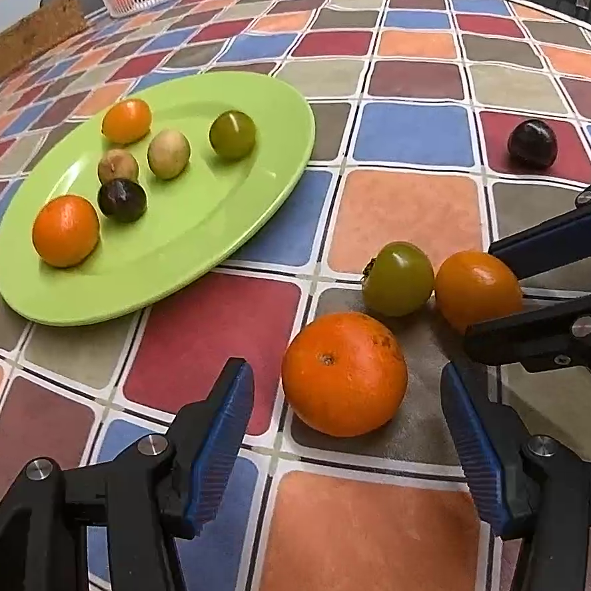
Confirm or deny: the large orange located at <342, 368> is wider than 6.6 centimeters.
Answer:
No
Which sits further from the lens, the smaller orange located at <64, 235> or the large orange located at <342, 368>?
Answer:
The smaller orange
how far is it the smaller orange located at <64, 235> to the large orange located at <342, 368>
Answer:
15.6 centimeters
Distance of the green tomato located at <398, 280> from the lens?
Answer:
14.6 centimeters
